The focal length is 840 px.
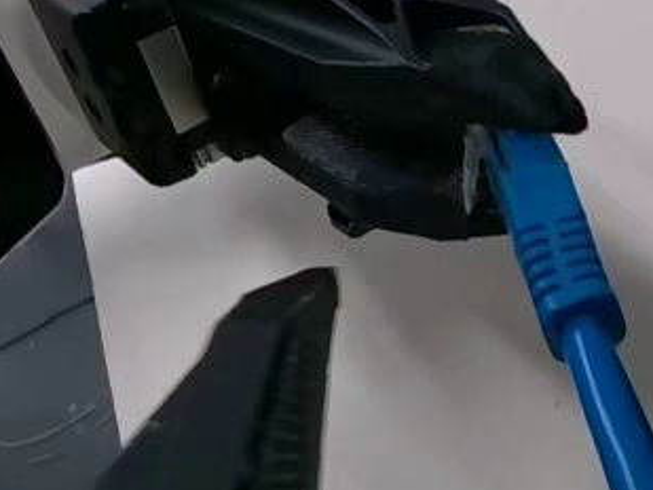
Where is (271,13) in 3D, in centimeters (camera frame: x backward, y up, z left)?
(-13.6, 3.8, 0.9)

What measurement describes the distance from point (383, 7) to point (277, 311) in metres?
0.059

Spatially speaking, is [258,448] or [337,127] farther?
[337,127]

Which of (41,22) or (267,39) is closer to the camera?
(267,39)

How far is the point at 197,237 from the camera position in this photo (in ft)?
1.000

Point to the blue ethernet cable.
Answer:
(603, 387)

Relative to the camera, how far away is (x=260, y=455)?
68 millimetres

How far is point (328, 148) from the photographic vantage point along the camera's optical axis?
0.147 meters

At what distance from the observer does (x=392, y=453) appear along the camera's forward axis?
8.13 inches

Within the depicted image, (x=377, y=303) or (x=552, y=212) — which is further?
(x=377, y=303)

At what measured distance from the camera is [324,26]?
5.01 inches

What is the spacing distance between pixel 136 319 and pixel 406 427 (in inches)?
4.84

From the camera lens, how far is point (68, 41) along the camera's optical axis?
0.529ft

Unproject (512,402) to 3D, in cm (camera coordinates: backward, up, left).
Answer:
(-19.7, -3.8, -4.5)

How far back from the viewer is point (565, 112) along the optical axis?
11.2 centimetres

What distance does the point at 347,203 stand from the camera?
0.467 feet

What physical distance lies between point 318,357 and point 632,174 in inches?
6.31
